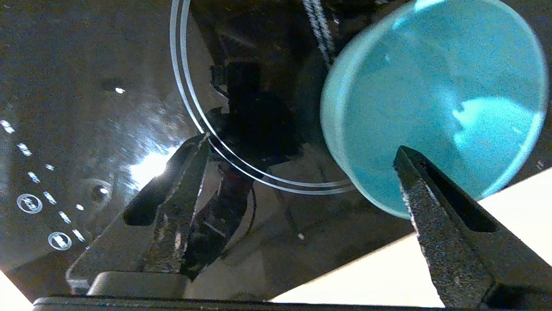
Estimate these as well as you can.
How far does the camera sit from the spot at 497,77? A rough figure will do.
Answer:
16 centimeters
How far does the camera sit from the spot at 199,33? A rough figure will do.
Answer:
16 centimeters
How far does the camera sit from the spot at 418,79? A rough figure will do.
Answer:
18 centimeters
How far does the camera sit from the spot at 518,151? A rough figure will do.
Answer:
16 centimeters
